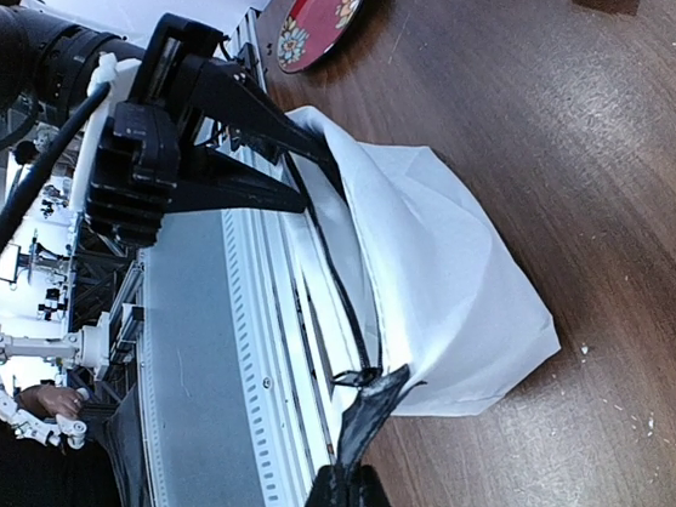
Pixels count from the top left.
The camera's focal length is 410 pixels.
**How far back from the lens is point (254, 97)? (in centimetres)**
17.2 centimetres

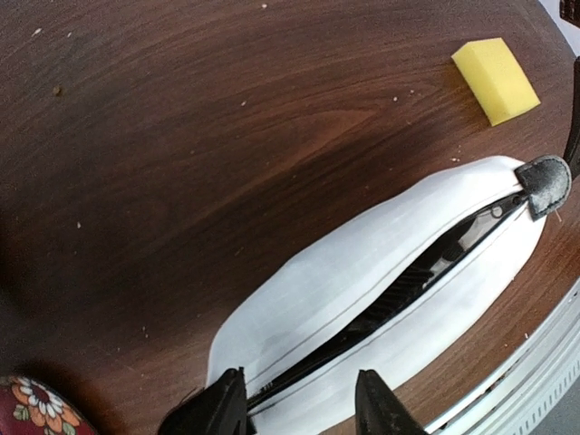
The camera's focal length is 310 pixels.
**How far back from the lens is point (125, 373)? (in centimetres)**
18.9 centimetres

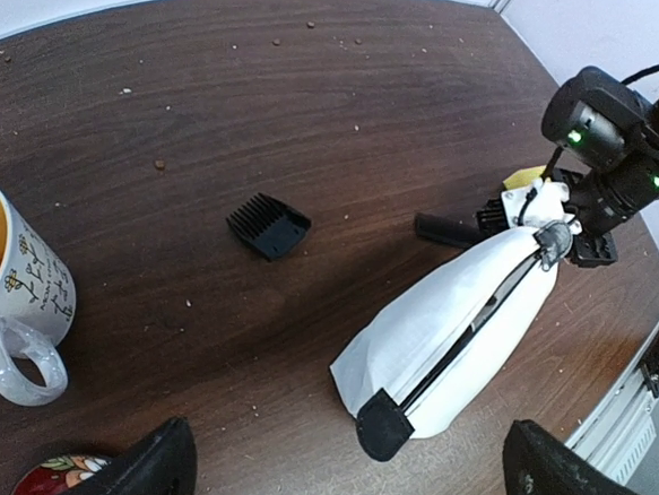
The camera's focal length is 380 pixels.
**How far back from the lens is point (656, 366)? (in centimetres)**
39.6 centimetres

